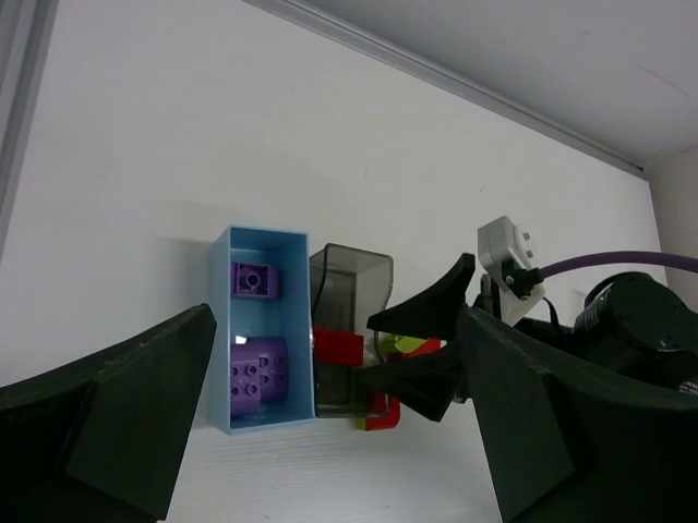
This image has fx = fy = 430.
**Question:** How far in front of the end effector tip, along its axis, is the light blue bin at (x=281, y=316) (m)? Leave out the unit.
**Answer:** 0.148

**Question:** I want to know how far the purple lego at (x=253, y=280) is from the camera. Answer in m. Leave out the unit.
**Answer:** 0.413

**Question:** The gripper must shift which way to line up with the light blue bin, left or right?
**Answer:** left

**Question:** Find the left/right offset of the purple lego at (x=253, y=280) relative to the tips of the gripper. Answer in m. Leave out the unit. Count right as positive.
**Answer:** -0.088

